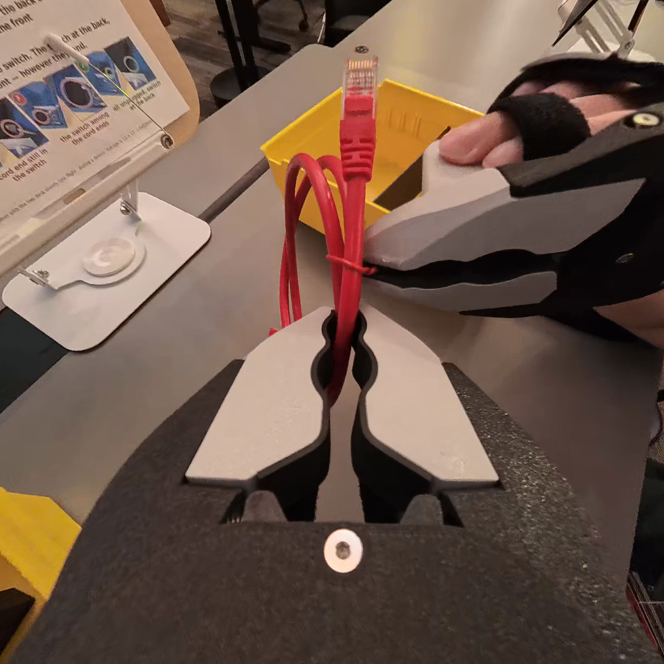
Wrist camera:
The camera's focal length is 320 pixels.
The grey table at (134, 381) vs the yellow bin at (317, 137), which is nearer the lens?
The grey table is in front.
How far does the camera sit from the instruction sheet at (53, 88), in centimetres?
Roughly 26.1 centimetres.
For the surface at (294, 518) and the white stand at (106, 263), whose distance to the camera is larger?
The white stand at (106, 263) is the more distant one.
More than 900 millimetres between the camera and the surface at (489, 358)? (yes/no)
no
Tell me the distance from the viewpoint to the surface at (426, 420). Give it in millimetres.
76 millimetres from the camera.
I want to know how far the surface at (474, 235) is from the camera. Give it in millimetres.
I'd estimate 103 millimetres.
